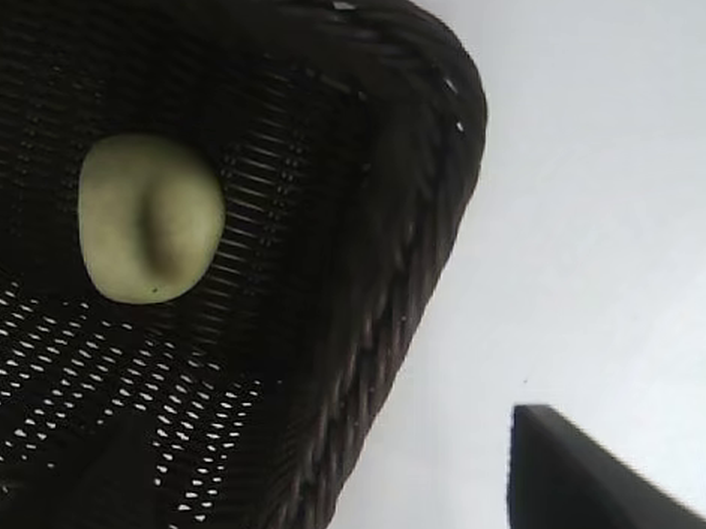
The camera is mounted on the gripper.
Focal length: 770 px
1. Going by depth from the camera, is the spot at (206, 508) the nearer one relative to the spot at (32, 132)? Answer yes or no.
yes
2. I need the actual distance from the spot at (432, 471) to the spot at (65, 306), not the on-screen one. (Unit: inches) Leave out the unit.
6.5
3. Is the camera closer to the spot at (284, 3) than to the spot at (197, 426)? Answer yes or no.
yes
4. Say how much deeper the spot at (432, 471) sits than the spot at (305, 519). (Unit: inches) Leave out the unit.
3.5
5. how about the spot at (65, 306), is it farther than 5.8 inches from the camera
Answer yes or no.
yes
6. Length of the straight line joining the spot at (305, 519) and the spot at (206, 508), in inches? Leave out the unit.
2.0
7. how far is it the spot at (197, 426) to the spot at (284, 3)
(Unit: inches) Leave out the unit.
6.5
